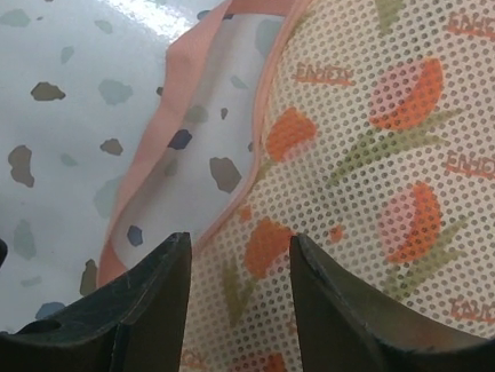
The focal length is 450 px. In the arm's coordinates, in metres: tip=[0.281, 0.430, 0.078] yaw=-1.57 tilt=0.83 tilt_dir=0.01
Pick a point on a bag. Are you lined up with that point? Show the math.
Bag: pixel (439, 110)
Where the gripper would land if it went straight down: (239, 230)
Gap right in the picture: about 0.070 m
Gap up in the picture: about 0.045 m
Picture right, in the arm's axes = (cos(yaw), sin(yaw)) = (cos(-1.57), sin(-1.57)) = (0.001, -1.000)
Picture up, in the arm's axes = (-sin(yaw), cos(yaw)) = (1.000, 0.001)
Move = gap right * picture right + gap up * picture up = 0.070 * (0.001, -1.000) + 0.045 * (1.000, 0.001) = (0.045, -0.070) m
Goal = tip + move = (0.281, 0.430) + (0.045, -0.070) = (0.326, 0.360) m
Length of the move = sqrt(0.045^2 + (-0.070)^2) = 0.083 m
Lined up (within 0.02 m)? 0.083 >= 0.02, so no
